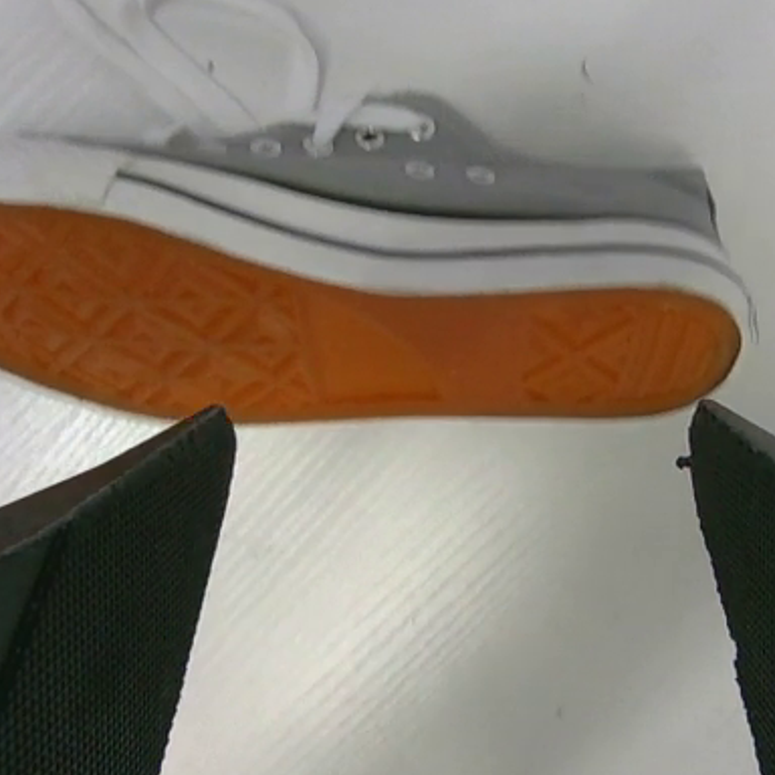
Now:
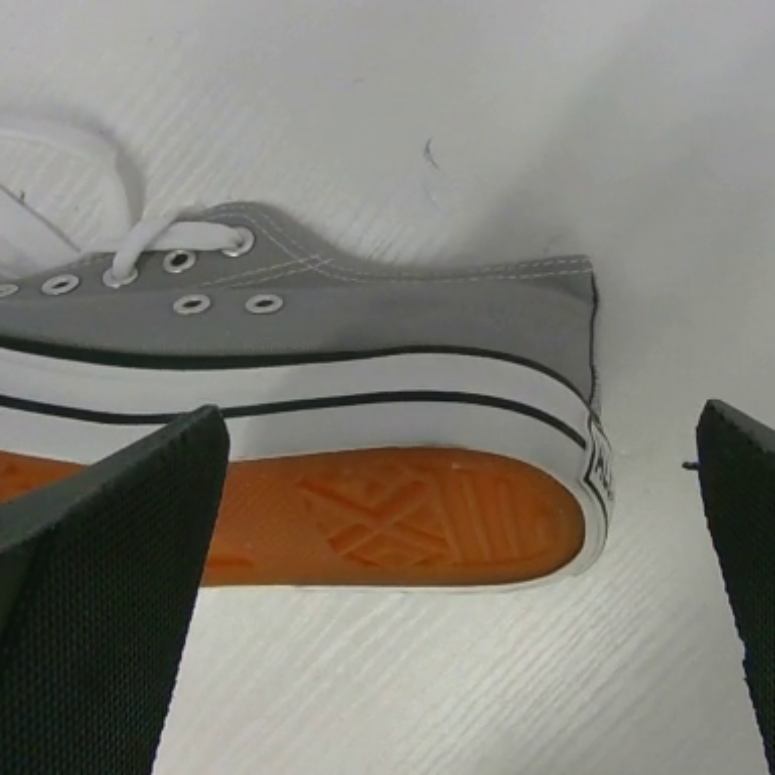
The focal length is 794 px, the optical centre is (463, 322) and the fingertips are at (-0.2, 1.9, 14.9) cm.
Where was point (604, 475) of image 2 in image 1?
[757, 322]
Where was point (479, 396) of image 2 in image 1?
[686, 253]
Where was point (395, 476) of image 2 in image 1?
[613, 313]
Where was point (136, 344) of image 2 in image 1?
[385, 198]
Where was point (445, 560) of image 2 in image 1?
[605, 393]
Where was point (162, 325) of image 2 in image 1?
[399, 185]
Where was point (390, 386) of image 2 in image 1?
[615, 242]
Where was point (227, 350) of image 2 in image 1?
[464, 208]
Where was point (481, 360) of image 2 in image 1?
[673, 228]
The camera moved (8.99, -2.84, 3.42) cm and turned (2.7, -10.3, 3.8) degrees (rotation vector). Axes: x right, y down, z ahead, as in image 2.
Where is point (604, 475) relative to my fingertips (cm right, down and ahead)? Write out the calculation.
Match in image 1: (757, 322)
Lens distortion: small
Without the rotation = (757, 322) rotated by (-2.7, 10.3, -3.8) degrees = (934, 335)
Parallax in x = 934 − 604 = 330 px
Pixels from centre = 934 − 463 = 471 px
Depth = (focal length × move right − pixels from centre × move ahead) ÷ parallax = (794 × 8.99 − 471 × 3.42) ÷ 330 = (7138.06 − 1610.82) ÷ 330 = 5527.24 ÷ 330 = 16.7 cm
Right of the camera = (x − centre x) × depth ÷ focal length = (604 − 463) × 16.7 ÷ 794 = 3.0 cm
Down from the camera = (y − centre y) × depth ÷ focal length = (475 − 322) × 16.7 ÷ 794 = 3.2 cm
From the fingertips = (right, down, depth) − fingertips = (3.0, 3.2, 16.7) − (-0.2, 1.9, 14.9) = (3.2, 1.3, 1.8) cm
Between the fingers? no
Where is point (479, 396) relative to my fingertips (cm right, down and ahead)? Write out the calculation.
Match in image 1: (686, 253)
Lens distortion: small
Without the rotation = (686, 253) rotated by (-2.7, 10.3, -3.8) degrees = (845, 267)
Parallax in x = 845 − 479 = 366 px
Pixels from centre = 845 − 463 = 382 px
Depth = (focal length × move right − pixels from centre × move ahead) ÷ parallax = (794 × 8.99 − 382 × 3.42) ÷ 366 = (7138.06 − 1306.44) ÷ 366 = 5831.62 ÷ 366 = 15.9 cm
Right of the camera = (x − centre x) × depth ÷ focal length = (479 − 463) × 15.9 ÷ 794 = 0.3 cm
Down from the camera = (y − centre y) × depth ÷ focal length = (396 − 322) × 15.9 ÷ 794 = 1.5 cm
From the fingertips = (right, down, depth) − fingertips = (0.3, 1.5, 15.9) − (-0.2, 1.9, 14.9) = (0.5, -0.4, 1.0) cm
Between the fingers? maybe
